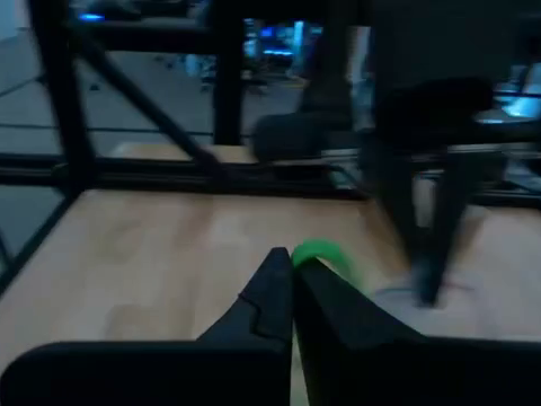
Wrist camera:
**the camera and pixel column 311, row 118 less than 10 inches apart?**
Yes

**Range to pixel column 378, row 249? Report lengths in inches. No need to be exact. Number only.**
19

**I'm checking: pixel column 511, row 68 further than 12 inches from the camera?**
No

**Is pixel column 265, row 253 more distant from the camera than 30 inches?**
No

**Distance of pixel column 236, row 124 from the lens? Report lengths in inches. No need to be exact. Number only.**
37

**What's the distance to pixel column 401, row 165 from the camera position? Report lengths in inches. No need to be exact. Number only.**
7

**Where along the depth axis is pixel column 196, row 85, counting from the camera? Report lengths in inches. No need to be exact. Number only.**
142

